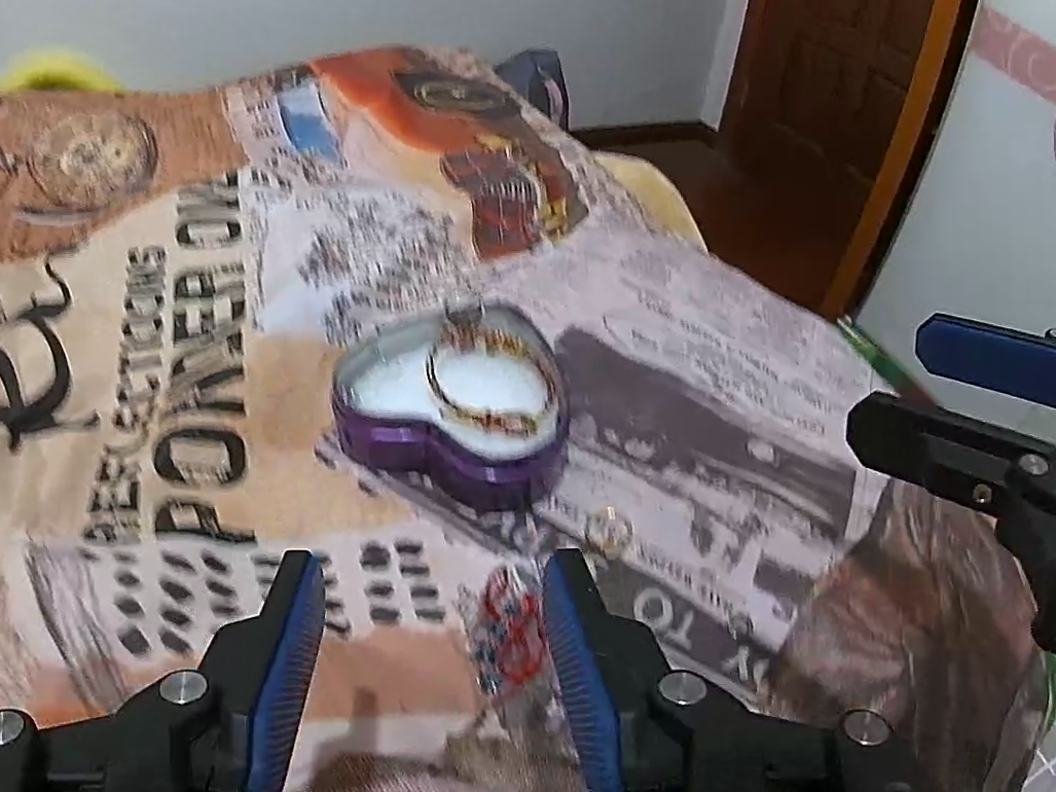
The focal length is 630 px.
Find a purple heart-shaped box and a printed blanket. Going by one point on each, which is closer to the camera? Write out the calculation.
Purple heart-shaped box: at (435, 459), depth ≈ 24.6 cm
Printed blanket: at (147, 385), depth ≈ 28.2 cm
Comparison: 24.6 < 28.2
Closer to the camera: purple heart-shaped box
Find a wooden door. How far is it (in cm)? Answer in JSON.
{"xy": [846, 4], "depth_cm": 125.8}
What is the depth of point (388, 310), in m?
0.34
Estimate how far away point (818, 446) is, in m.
0.26
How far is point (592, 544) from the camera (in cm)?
23.3
